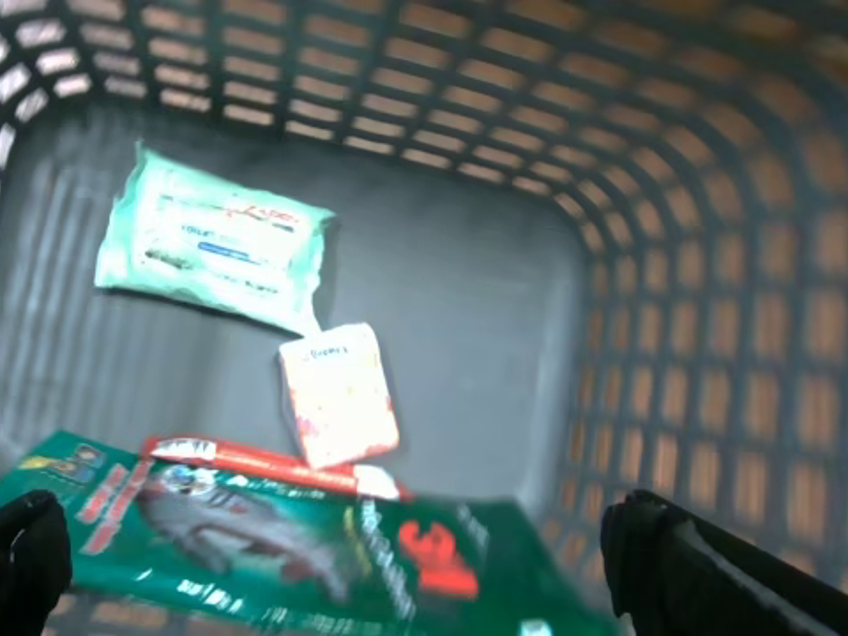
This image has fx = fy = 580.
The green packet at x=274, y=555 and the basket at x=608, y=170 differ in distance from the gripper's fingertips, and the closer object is the green packet.
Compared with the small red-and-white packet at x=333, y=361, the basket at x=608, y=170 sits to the right in the photo.
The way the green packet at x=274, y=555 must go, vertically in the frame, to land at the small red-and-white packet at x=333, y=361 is up.
